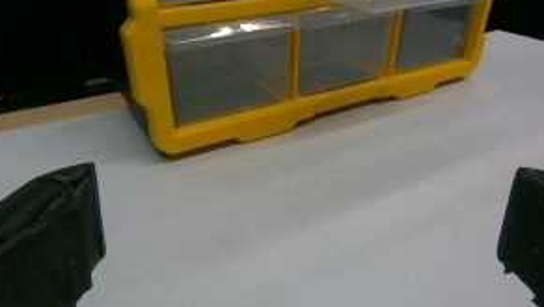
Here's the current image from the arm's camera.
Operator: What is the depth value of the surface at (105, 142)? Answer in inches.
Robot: Depth: 14.4 in.
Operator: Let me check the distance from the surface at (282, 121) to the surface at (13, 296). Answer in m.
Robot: Somewhere around 0.323 m.
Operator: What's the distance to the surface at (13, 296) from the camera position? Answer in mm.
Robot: The depth is 62 mm.
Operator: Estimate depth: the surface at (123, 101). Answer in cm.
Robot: About 46.4 cm.
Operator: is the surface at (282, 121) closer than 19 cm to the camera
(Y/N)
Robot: N.
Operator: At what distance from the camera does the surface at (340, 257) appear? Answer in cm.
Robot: That's 25.0 cm.
